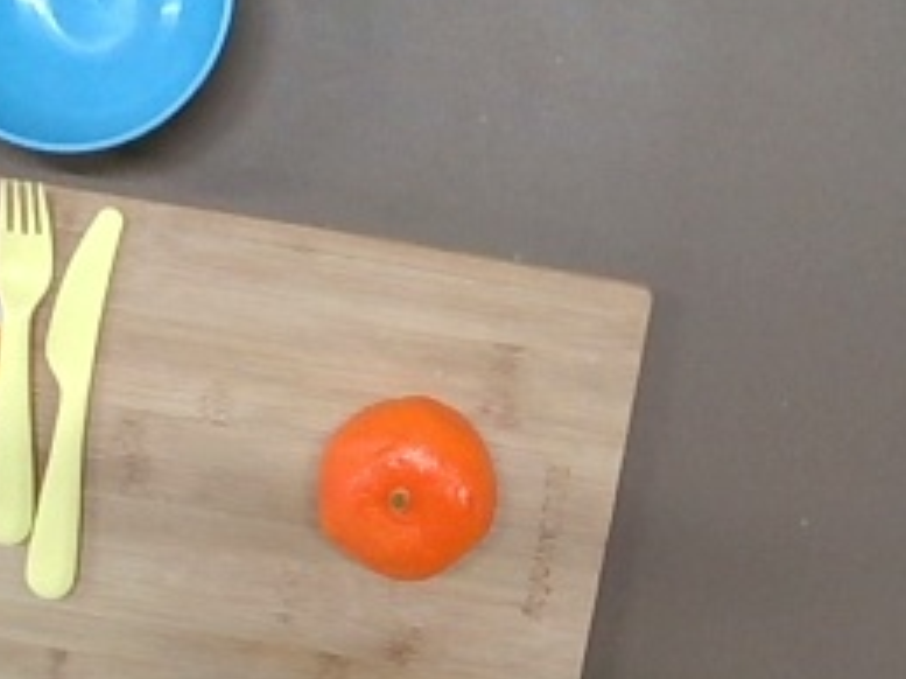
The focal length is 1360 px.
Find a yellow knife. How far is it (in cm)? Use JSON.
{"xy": [71, 334], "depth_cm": 58.7}
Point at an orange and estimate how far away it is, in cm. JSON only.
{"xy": [407, 488], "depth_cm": 53.9}
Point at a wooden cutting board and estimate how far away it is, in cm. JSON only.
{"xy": [218, 628], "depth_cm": 60.5}
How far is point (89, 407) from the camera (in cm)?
59.4
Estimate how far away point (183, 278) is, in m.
0.587
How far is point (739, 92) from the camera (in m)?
0.590
